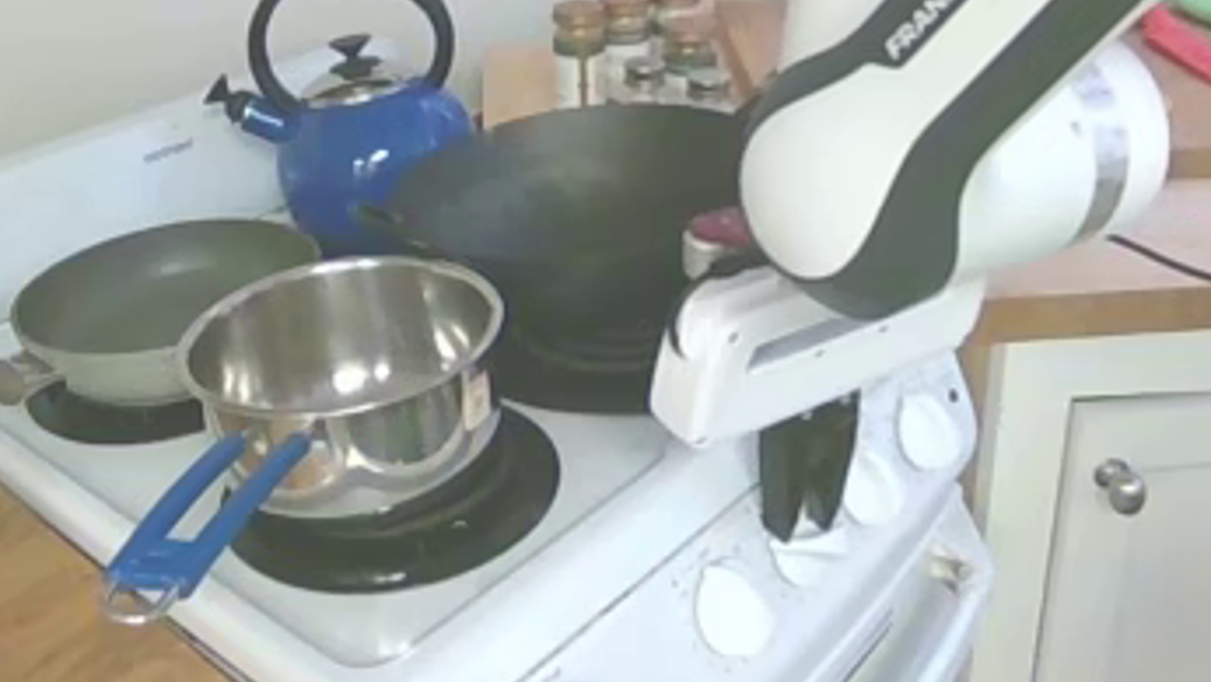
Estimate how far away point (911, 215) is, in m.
0.478
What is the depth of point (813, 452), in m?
0.716
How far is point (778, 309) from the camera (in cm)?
64.2
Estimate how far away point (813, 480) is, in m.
0.734
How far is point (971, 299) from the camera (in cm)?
72.3
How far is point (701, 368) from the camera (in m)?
0.635
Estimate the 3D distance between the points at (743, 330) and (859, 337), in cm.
8.6
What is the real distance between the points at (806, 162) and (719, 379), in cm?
17.1
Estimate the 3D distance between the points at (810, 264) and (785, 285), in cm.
14.6
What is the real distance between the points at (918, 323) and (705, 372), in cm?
14.4
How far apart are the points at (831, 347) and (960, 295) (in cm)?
9.2
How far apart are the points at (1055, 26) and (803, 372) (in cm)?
28.7
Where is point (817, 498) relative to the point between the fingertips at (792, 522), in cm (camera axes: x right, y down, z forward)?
0.9, -1.8, -1.7
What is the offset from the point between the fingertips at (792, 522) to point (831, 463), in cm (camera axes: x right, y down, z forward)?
1.5, -3.8, -2.3
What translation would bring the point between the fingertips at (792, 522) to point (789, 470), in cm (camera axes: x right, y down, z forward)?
-1.0, -3.7, -3.5
